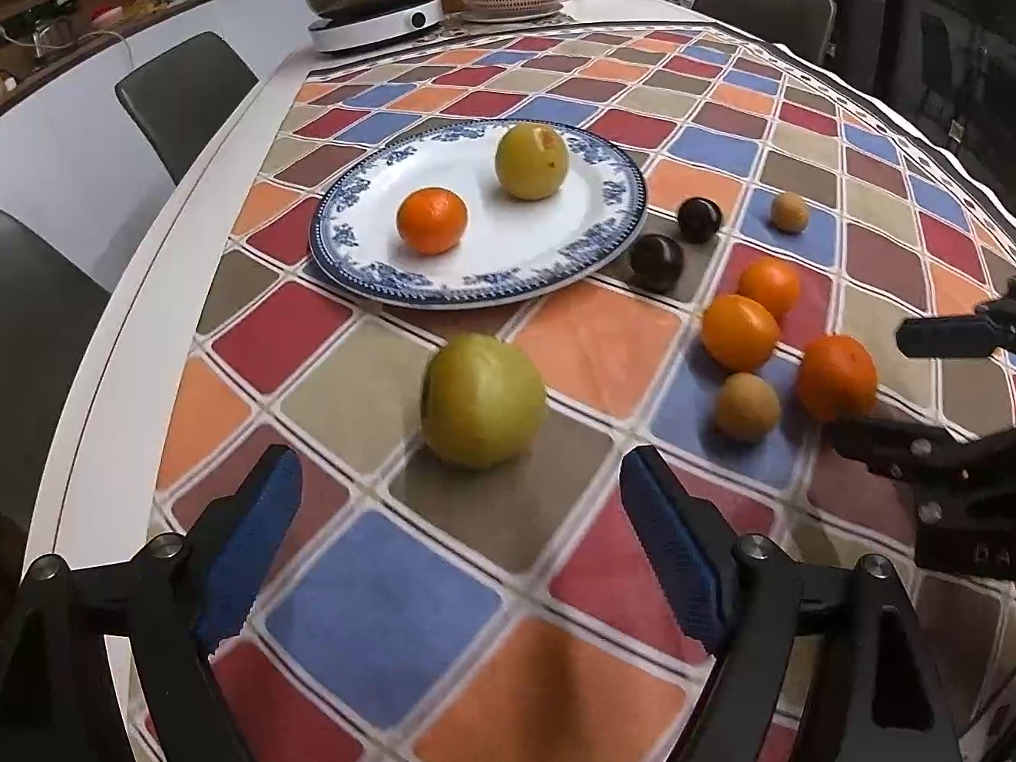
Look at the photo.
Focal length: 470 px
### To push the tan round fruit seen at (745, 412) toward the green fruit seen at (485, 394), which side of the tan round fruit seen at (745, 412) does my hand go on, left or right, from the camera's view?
Right.

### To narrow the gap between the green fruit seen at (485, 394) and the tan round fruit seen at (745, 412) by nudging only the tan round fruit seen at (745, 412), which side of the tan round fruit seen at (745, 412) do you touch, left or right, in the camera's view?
Right.

